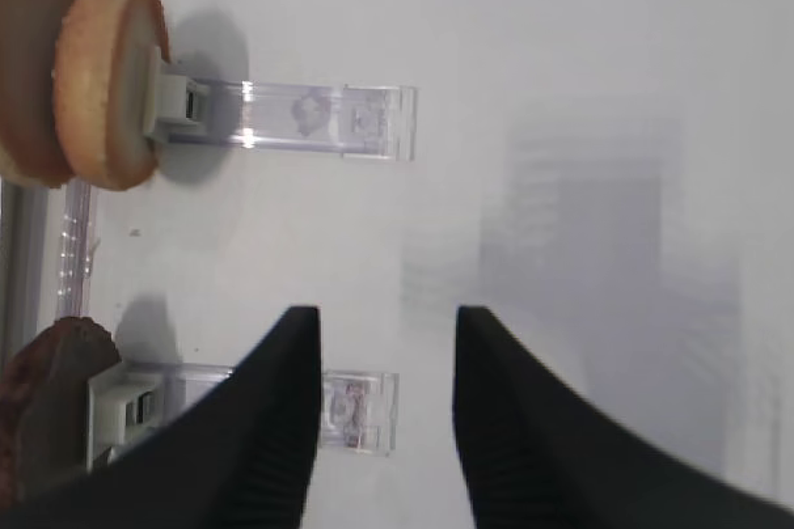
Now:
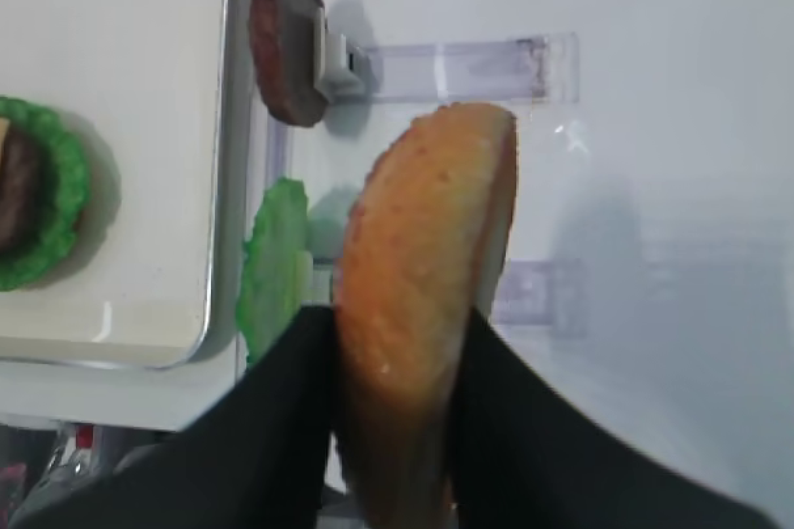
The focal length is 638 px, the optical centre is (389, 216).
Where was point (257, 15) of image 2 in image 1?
out of view
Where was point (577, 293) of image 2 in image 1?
out of view
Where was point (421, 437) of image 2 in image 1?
moved
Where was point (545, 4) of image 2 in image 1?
[364, 333]
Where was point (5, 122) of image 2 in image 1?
out of view
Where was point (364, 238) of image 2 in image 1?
moved
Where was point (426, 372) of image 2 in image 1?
moved
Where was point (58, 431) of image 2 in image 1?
out of view
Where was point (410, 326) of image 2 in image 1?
out of view
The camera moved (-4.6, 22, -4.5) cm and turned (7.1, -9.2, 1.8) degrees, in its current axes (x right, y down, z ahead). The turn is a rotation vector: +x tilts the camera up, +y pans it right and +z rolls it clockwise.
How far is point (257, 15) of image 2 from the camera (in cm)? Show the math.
Match in image 1: out of view, so can't triangulate
Depth by eye: about 29.2 cm
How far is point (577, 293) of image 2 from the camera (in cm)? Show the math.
Match in image 1: out of view, so can't triangulate
Depth by eye: about 34.0 cm
